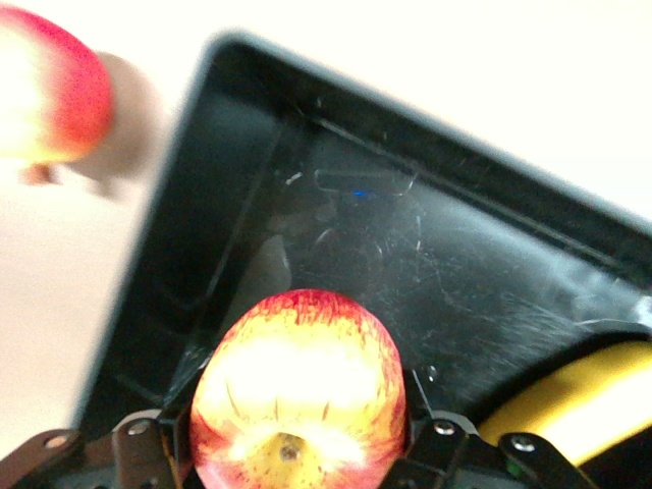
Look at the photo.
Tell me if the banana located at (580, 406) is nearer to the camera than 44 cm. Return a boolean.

true

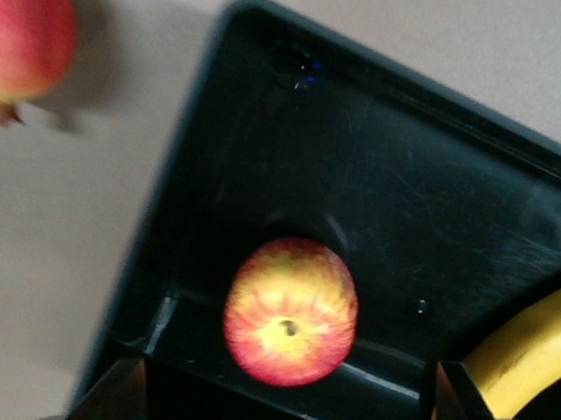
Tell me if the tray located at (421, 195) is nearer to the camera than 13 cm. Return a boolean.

false

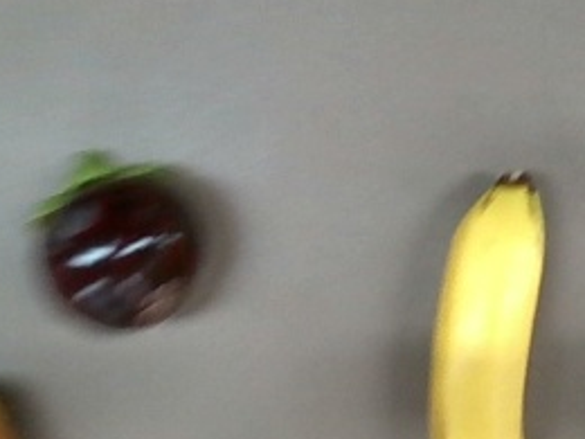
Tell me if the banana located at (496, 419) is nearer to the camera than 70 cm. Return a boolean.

true

